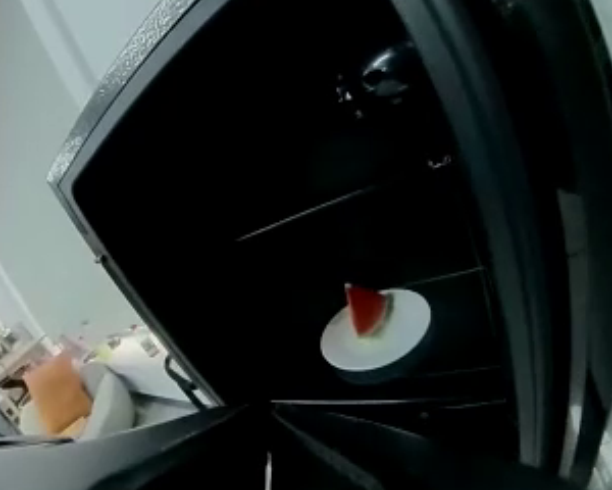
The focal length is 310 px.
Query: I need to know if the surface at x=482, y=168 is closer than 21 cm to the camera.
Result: yes
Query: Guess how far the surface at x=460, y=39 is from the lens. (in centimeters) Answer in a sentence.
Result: The surface at x=460, y=39 has a depth from the camera of 9.7 cm.
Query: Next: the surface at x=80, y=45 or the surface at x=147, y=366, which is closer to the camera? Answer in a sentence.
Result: Between the surface at x=147, y=366 and the surface at x=80, y=45, the nearer to the camera turns out to be the surface at x=80, y=45.
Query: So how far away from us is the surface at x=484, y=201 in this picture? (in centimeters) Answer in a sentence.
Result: The camera is separated from the surface at x=484, y=201 by 13.3 cm.
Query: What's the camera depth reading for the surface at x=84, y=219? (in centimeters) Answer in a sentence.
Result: The distance from the camera to the surface at x=84, y=219 is 28.4 cm.
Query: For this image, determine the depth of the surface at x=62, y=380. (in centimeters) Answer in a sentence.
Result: The distance from the camera to the surface at x=62, y=380 is 142.9 cm.
